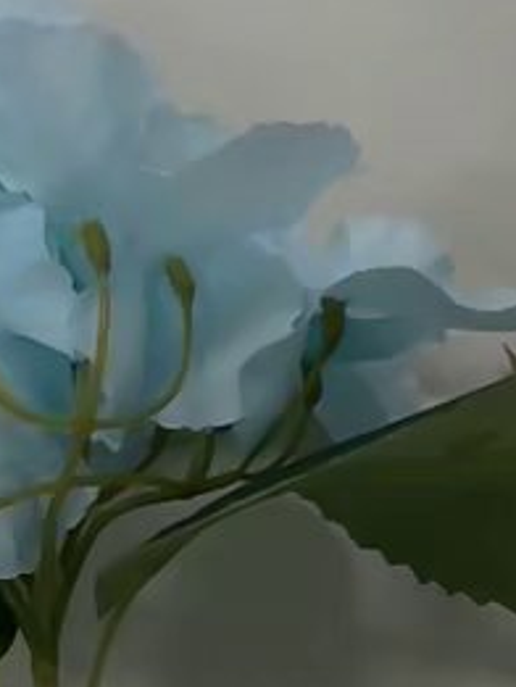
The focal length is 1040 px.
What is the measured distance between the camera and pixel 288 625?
0.198m

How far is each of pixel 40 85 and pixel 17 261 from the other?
2.4cm

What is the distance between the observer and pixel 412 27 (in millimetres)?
256

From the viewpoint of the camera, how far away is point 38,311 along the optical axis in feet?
0.477

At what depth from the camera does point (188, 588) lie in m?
0.198

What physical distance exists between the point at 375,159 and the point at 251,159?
9.4 centimetres

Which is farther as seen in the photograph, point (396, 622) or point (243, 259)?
point (396, 622)

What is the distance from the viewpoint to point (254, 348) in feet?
0.510

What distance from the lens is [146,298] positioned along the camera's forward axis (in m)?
0.160

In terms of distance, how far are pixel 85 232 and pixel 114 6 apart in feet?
0.383

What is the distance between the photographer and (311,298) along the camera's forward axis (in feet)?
0.525

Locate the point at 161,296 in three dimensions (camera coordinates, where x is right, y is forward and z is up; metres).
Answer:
(-0.015, 0.162, 0.007)

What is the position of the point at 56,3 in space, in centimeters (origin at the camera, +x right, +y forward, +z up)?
(-3.2, 16.5, 5.4)

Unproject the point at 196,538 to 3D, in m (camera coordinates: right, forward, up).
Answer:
(-0.012, 0.201, -0.038)

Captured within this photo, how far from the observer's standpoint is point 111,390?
150mm

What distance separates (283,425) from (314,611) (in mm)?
46

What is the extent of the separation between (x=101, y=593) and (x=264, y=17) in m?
0.142

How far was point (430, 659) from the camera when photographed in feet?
0.655

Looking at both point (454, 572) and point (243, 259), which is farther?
point (454, 572)

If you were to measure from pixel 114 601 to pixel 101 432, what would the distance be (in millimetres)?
52

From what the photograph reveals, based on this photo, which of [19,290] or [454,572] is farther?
[454,572]
